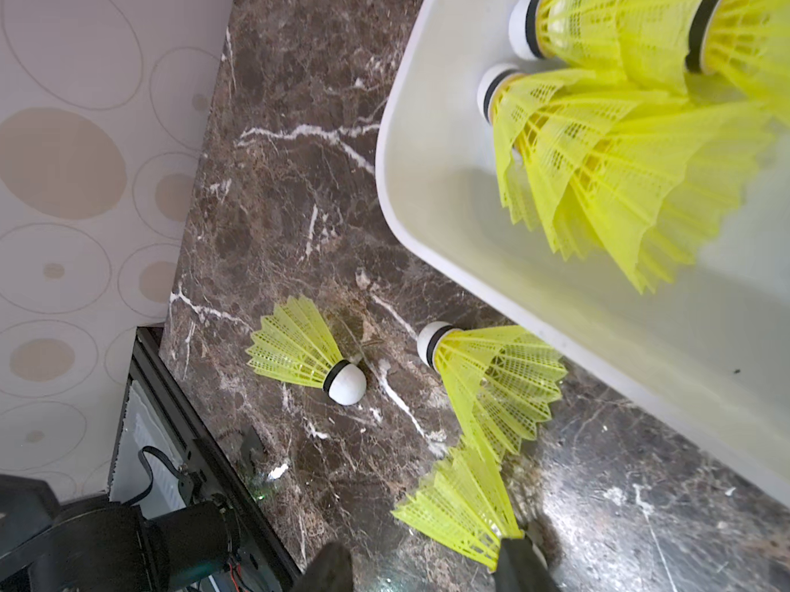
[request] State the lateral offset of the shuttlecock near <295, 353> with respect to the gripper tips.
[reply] Something like 91 mm to the left.
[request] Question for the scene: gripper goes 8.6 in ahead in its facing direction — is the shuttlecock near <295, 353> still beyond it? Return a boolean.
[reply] False
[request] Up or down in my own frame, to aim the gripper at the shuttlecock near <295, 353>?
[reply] Move the gripper down.
